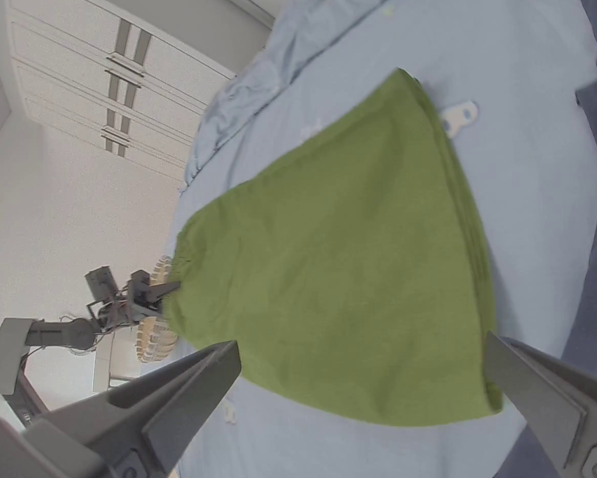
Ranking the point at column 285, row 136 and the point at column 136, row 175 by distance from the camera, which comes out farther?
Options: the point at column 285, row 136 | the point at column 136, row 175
the point at column 136, row 175
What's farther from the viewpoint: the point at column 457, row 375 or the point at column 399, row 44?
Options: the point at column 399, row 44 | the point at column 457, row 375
the point at column 399, row 44
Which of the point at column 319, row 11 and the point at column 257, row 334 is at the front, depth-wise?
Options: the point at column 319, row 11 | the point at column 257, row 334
the point at column 257, row 334
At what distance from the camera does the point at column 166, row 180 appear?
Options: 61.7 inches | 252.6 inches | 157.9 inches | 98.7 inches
98.7 inches
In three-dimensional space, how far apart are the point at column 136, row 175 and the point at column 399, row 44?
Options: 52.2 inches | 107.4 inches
107.4 inches
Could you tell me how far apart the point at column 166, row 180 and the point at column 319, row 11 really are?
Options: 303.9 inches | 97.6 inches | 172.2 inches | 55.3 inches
97.6 inches
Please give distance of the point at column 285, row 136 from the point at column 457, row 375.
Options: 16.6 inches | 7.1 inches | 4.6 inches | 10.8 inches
16.6 inches
